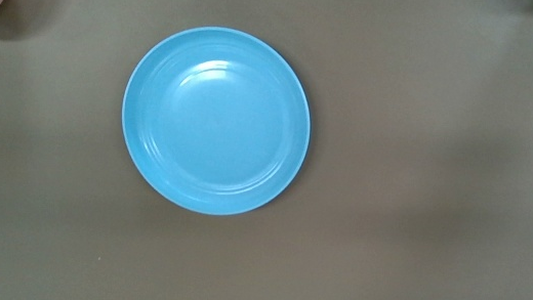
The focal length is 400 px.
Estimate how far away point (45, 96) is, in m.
0.438
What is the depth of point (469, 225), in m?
0.466
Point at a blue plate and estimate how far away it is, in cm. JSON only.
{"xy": [215, 116], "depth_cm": 43.6}
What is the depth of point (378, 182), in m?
0.456
